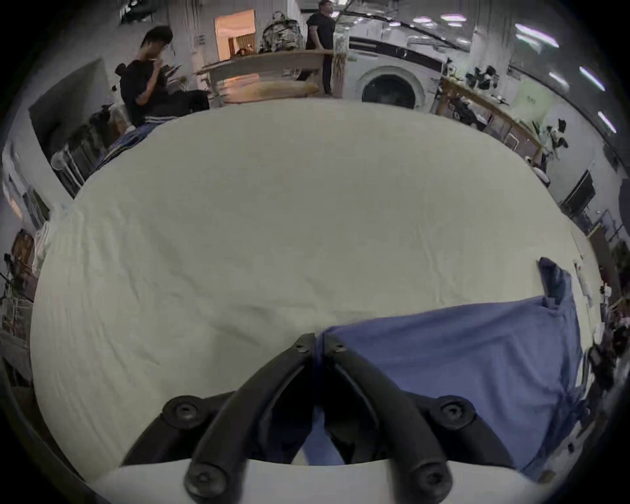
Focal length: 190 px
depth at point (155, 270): 16.0 cm
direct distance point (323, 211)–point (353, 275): 8.0 cm
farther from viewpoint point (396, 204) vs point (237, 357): Point (396, 204)
